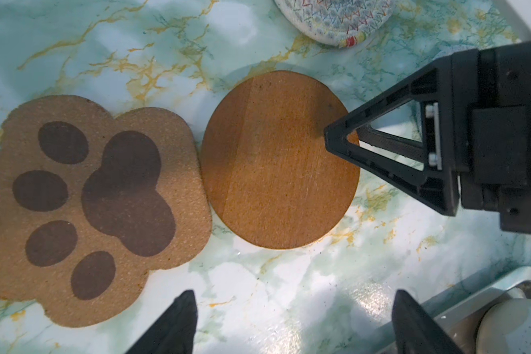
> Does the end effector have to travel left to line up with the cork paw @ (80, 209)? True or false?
True
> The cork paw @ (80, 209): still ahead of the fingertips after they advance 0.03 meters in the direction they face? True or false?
True
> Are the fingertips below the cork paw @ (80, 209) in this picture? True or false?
True
